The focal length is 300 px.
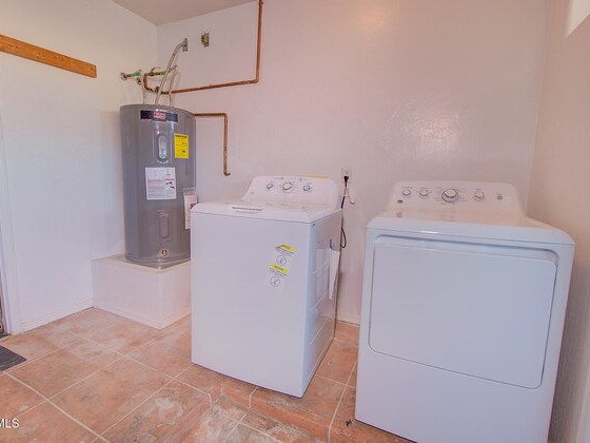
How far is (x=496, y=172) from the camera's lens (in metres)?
1.75

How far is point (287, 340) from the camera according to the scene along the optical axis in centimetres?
134

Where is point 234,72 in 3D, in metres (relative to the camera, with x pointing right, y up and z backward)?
(-0.48, 1.16, -2.33)

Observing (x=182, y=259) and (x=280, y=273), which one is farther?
(x=182, y=259)

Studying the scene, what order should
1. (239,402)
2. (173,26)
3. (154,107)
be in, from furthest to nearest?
1. (173,26)
2. (154,107)
3. (239,402)

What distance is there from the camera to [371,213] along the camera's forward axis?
6.65 ft

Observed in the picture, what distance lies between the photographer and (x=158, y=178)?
2094mm

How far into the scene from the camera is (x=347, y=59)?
198 centimetres

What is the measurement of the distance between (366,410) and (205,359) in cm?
81

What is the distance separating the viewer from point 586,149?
46.7 inches

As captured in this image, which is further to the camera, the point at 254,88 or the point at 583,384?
the point at 254,88

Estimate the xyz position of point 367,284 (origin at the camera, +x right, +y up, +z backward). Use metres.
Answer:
(0.28, -0.25, -1.20)

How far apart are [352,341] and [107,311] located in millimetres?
1768

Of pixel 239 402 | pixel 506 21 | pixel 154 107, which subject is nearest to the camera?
pixel 239 402

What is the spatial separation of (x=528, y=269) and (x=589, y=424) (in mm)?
529

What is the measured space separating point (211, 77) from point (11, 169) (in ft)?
4.91

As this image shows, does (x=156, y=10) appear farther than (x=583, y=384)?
Yes

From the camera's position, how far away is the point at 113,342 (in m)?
1.78

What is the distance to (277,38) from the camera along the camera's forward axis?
2.15 m

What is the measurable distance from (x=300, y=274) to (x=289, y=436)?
0.67 m

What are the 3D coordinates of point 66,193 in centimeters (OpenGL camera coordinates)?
(-159, 19, -203)

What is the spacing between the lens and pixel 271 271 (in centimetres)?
132

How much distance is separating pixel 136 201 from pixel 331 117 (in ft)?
4.89
